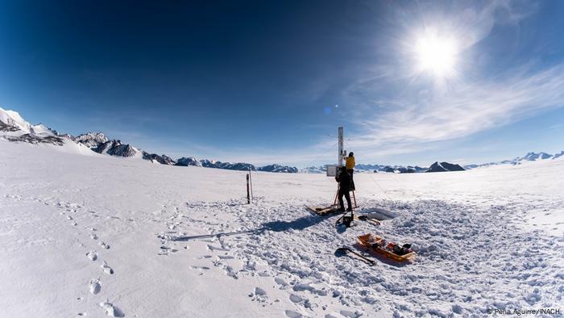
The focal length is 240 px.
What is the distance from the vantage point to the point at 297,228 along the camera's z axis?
35.5 ft

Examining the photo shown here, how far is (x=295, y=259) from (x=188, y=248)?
3478mm

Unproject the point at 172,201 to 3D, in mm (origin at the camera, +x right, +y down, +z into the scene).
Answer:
(-6964, 2698, 15289)

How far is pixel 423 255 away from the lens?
800cm

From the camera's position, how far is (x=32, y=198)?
11961 mm

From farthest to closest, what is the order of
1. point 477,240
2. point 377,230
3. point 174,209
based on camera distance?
point 174,209
point 377,230
point 477,240

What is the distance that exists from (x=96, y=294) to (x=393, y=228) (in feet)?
34.8

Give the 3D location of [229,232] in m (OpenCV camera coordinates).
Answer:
(-2.16, 3.01, 9.79)

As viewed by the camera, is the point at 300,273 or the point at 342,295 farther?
the point at 300,273

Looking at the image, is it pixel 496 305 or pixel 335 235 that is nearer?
pixel 496 305

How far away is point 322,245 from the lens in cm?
889

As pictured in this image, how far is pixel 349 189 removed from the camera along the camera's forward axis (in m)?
13.3

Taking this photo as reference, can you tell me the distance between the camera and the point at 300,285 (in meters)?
5.92

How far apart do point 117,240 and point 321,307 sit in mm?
6807

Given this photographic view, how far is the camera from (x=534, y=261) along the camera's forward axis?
20.5ft

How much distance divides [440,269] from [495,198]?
13.0 metres

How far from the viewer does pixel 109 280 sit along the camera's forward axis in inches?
214

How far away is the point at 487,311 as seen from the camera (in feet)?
15.6

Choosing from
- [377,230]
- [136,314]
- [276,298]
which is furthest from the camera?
[377,230]

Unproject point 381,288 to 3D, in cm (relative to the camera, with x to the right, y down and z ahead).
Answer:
(247, 321, 595)

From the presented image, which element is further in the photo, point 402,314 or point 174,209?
point 174,209

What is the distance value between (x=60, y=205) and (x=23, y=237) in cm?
512

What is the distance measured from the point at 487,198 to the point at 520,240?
10586mm
